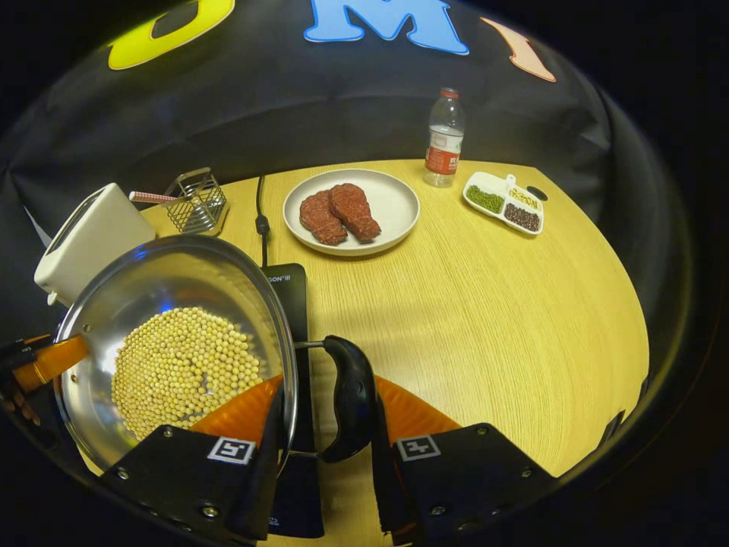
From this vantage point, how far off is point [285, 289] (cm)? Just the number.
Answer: 23.3
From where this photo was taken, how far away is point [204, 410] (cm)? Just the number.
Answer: 13.6
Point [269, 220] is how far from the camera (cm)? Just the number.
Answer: 36.7
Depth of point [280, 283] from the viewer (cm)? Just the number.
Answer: 23.7
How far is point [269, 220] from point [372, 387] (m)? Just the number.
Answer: 0.342
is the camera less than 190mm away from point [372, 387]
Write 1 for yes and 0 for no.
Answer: 1
